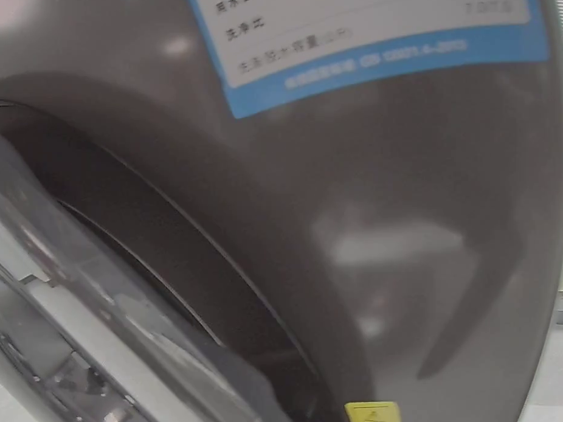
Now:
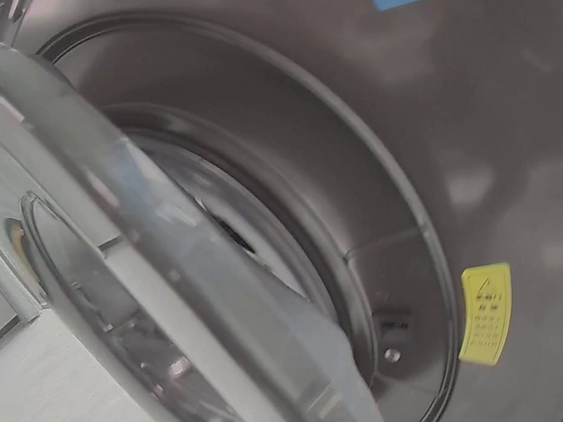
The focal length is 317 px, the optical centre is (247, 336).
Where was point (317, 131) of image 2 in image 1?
[183, 254]
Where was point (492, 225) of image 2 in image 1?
[376, 367]
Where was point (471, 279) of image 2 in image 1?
[356, 410]
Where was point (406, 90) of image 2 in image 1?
[270, 225]
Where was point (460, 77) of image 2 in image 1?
[335, 213]
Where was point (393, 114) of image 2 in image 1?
[257, 250]
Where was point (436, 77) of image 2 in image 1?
[305, 212]
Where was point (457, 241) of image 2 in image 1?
[338, 377]
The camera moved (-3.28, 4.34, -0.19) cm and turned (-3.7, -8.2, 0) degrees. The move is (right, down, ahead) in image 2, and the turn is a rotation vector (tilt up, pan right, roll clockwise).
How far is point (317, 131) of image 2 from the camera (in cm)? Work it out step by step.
Same point in image 1: (183, 254)
Lens distortion: too large to triangulate
Depth by eye ~ 10.6 cm
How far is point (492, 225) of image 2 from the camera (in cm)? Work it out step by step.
Same point in image 1: (376, 367)
Lens distortion: too large to triangulate
Depth by eye ~ 9.1 cm
